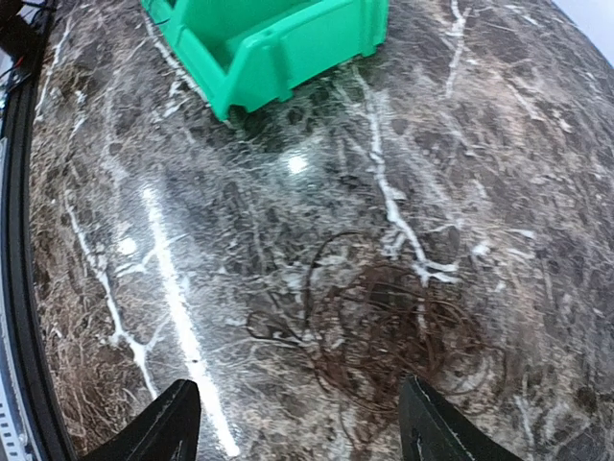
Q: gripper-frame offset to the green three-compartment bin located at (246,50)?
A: 3.5 cm to the left, then 11.1 cm up, then 16.1 cm forward
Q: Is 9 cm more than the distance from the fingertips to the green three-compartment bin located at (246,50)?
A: no
